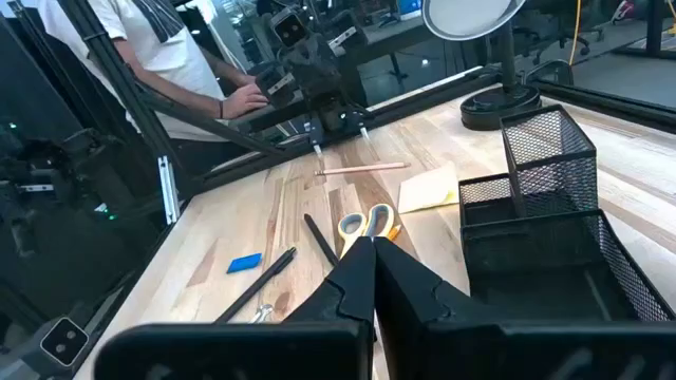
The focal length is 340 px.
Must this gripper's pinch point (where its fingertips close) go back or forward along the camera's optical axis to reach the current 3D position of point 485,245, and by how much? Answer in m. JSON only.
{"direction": "forward", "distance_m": 0.169}

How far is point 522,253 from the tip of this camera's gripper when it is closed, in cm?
21.3

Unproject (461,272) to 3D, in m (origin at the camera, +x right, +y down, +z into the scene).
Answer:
(0.107, 0.076, 0.313)

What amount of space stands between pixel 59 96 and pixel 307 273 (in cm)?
260.0

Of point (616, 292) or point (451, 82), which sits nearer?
point (616, 292)

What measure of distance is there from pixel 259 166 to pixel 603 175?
614 millimetres

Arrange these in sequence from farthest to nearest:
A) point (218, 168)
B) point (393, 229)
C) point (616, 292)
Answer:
point (218, 168) > point (393, 229) > point (616, 292)

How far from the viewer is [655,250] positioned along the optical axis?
26.4 cm

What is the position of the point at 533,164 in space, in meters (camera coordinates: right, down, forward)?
(0.136, -0.019, 0.244)

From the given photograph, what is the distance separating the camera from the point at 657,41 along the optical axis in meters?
2.84

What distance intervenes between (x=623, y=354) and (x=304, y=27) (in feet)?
1.93

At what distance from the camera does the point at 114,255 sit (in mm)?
2330

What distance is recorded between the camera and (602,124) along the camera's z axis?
0.45 metres

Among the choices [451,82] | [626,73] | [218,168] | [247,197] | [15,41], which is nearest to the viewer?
[247,197]

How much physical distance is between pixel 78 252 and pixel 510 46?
2626 mm

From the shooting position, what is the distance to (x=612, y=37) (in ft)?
10.52

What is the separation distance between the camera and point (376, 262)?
0.286ft

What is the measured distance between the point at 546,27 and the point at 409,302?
4.14 m

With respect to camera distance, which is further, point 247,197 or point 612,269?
point 247,197

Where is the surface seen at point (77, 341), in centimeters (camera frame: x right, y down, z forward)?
(-30.4, 17.2, 38.7)

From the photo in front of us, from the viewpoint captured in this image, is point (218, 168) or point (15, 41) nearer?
point (218, 168)

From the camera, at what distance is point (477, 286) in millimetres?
290

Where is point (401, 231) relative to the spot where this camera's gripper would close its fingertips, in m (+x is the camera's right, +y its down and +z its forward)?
(0.056, 0.029, 0.287)

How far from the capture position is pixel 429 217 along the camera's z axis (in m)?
0.40

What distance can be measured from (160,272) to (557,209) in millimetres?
516

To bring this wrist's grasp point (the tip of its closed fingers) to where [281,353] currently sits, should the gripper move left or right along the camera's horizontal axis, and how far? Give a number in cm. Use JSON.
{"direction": "left", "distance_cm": 1.7}

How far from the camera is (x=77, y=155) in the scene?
0.73 m
